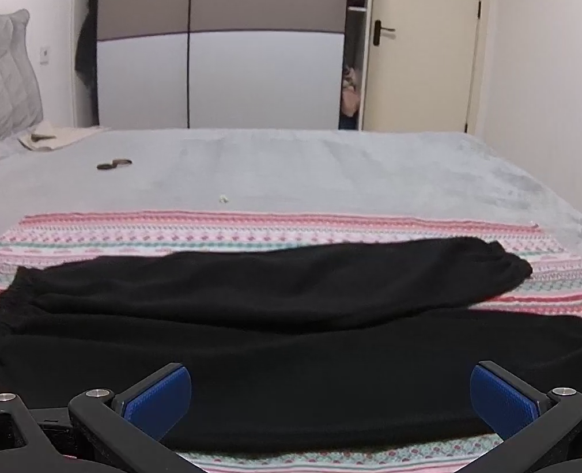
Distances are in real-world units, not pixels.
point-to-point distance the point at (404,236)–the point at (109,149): 104.9 cm
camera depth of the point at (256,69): 215.1 cm
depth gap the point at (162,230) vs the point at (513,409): 68.2 cm
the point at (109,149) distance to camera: 135.2 cm
